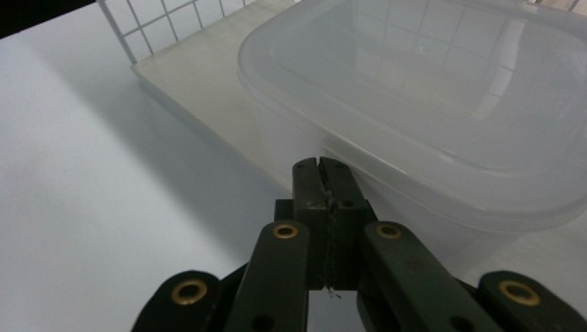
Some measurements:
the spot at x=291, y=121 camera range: 10.8 cm.
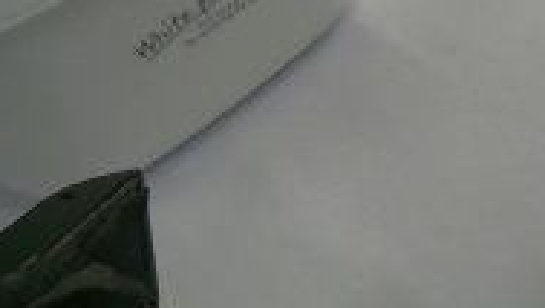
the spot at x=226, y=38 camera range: 15.1 cm.
